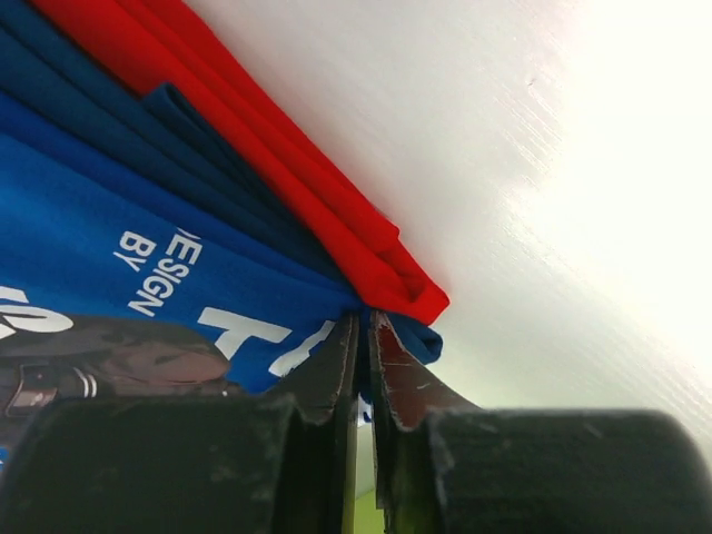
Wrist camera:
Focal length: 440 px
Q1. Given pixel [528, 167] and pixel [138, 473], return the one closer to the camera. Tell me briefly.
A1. pixel [138, 473]

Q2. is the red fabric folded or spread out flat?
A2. the red fabric is folded over in layers.

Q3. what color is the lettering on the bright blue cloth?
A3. white

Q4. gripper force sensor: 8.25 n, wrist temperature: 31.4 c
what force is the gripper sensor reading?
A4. the gripper force sensor reads 8.25 n.

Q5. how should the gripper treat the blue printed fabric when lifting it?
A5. keep a firm grip on the fabric and lift slowly so it doesn't slip out or snag.

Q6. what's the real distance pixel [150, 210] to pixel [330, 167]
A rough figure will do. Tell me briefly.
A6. Estimated: 5cm.

